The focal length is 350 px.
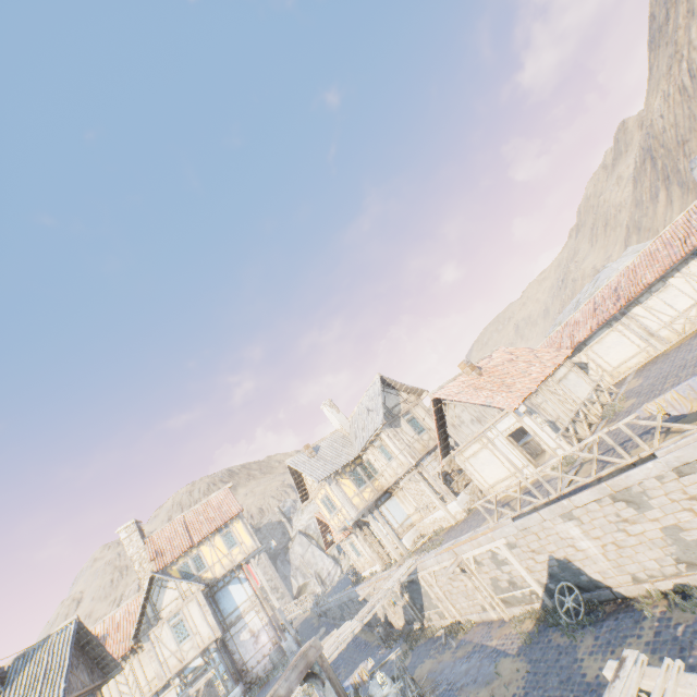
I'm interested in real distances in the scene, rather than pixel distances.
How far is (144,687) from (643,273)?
3875 cm

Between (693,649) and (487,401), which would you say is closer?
(693,649)

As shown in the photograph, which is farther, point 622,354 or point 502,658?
point 622,354

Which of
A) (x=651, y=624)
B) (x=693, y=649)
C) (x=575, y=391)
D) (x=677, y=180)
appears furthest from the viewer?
(x=677, y=180)

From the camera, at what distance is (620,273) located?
21.1 m

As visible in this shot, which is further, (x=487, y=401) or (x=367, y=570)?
(x=367, y=570)

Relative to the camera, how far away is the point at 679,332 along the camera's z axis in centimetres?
1788

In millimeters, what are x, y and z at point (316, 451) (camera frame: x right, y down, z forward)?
(-2450, 7849, 26578)

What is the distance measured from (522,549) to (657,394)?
8.00 m

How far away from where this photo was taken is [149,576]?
941 inches

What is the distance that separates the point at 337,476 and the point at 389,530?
496cm

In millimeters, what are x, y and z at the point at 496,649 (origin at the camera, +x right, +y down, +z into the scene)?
(5902, 12043, 13938)

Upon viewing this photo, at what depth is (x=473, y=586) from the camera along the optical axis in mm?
16250

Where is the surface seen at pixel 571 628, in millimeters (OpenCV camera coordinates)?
(7559, 9518, 11828)

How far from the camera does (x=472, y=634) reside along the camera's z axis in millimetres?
16266

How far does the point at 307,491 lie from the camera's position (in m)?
26.8

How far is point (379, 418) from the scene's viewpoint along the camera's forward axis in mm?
22406

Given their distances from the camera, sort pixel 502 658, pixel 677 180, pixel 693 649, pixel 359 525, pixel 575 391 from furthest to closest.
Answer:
pixel 677 180 → pixel 359 525 → pixel 575 391 → pixel 502 658 → pixel 693 649

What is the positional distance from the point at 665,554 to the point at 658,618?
1686 mm

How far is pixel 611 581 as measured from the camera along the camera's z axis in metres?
11.4

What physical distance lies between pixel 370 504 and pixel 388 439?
5147 millimetres

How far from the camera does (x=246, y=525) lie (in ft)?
91.0

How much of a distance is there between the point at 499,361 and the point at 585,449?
7045 mm
